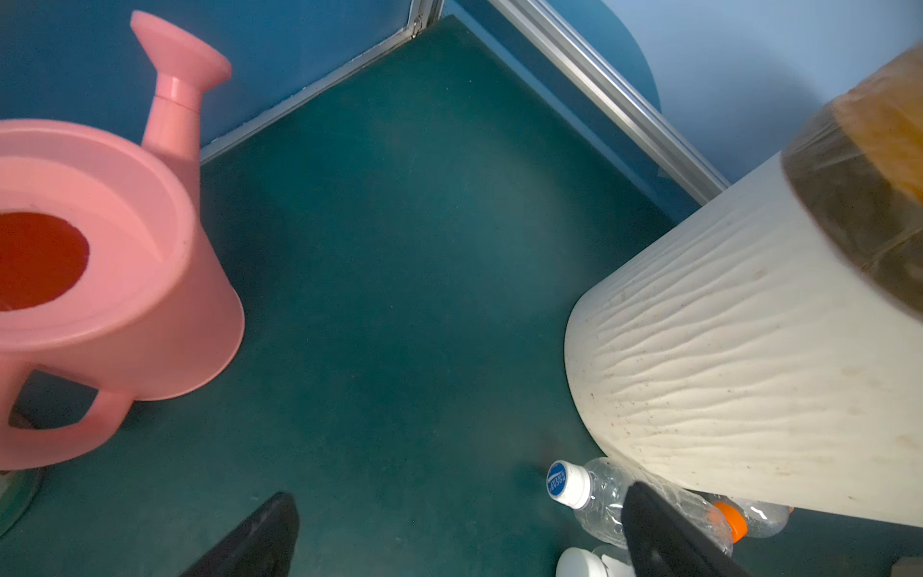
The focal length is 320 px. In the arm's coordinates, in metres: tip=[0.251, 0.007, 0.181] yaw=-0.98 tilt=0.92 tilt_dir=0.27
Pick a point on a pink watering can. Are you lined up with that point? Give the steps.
Pink watering can: at (123, 313)
Going straight down, the gripper lands at: (362, 477)
Error right in the picture ≈ -0.112 m
Error up in the picture ≈ 0.061 m
Picture right, in the arm's axes = (cos(yaw), sin(yaw)) = (cos(-0.98), sin(-0.98)) = (0.557, -0.830)
Picture up, in the arm's axes = (-sin(yaw), cos(yaw)) = (0.830, 0.557)
Move = error right × picture right + error up × picture up = -0.112 × (0.557, -0.830) + 0.061 × (0.830, 0.557) = (-0.012, 0.127) m
Target = tip + move = (0.251, 0.007) + (-0.012, 0.127) = (0.239, 0.134) m
Distance to move = √((-0.012)² + 0.127²) = 0.128 m
Lined up (within 0.02 m)? 0.128 ≥ 0.02, so no
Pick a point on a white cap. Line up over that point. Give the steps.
White cap: at (568, 477)
Going straight down, the gripper lands at: (362, 477)
Error right in the picture ≈ 0.153 m
Error up in the picture ≈ -0.003 m
Picture right, in the arm's axes = (cos(yaw), sin(yaw)) = (cos(-0.98), sin(-0.98)) = (0.557, -0.830)
Picture up, in the arm's axes = (-sin(yaw), cos(yaw)) = (0.830, 0.557)
Move = error right × picture right + error up × picture up = 0.153 × (0.557, -0.830) + (-0.003) × (0.830, 0.557) = (0.083, -0.129) m
Target = tip + move = (0.251, 0.007) + (0.083, -0.129) = (0.334, -0.122) m
Distance to move = √(0.083² + (-0.129)²) = 0.153 m
Lined up before moving (within 0.02 m)? 0.153 ≥ 0.02, so no
